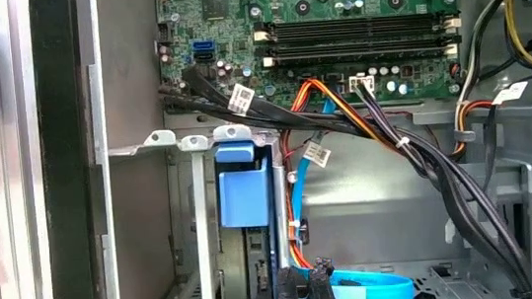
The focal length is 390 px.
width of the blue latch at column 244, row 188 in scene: 0.024 m
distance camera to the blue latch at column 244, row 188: 0.184 m
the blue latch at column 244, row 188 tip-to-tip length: 0.040 m
